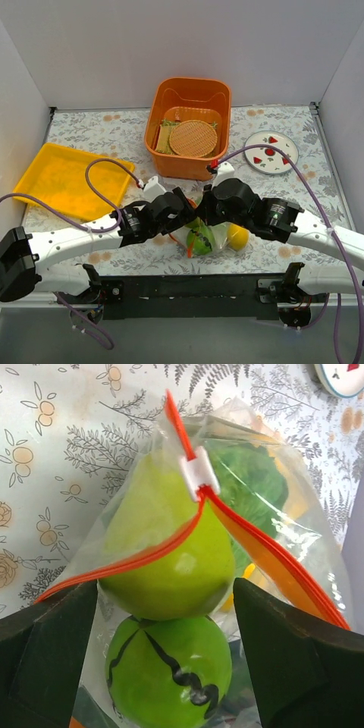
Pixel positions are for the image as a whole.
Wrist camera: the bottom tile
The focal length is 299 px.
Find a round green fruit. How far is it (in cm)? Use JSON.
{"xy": [169, 675], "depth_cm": 15.4}
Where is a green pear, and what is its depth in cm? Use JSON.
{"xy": [177, 583], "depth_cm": 14.0}
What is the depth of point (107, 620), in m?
0.27
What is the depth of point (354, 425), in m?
0.49
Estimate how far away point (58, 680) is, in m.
0.10
